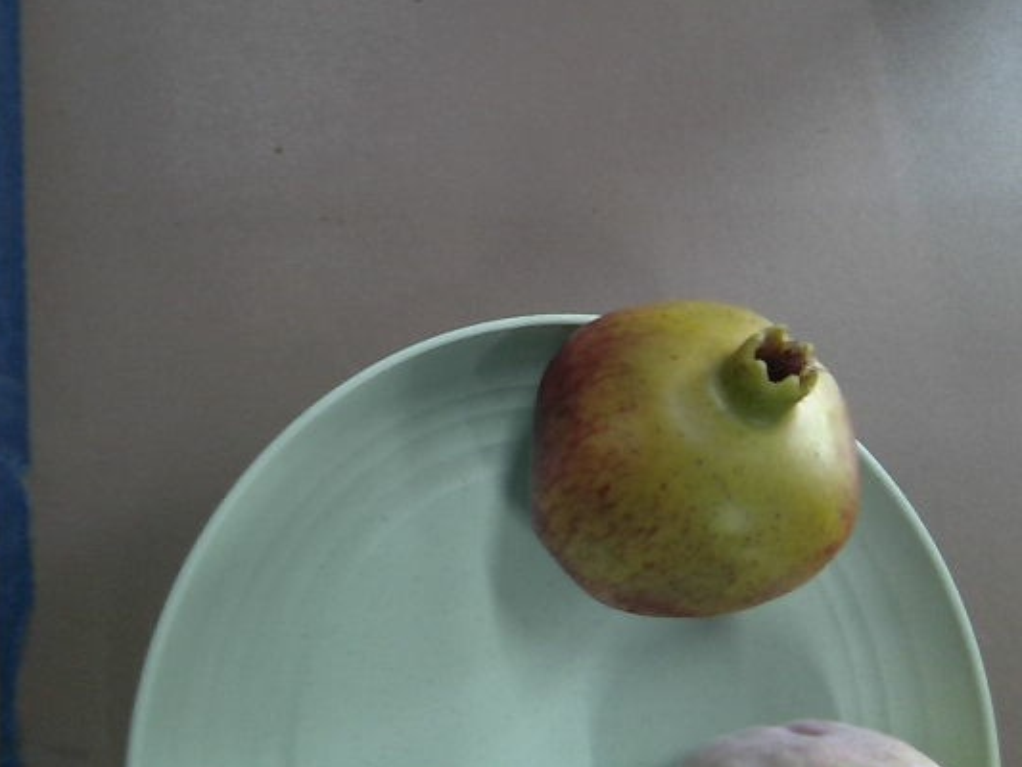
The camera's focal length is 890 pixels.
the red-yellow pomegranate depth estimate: 19.7 centimeters
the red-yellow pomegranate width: 7.5 centimeters
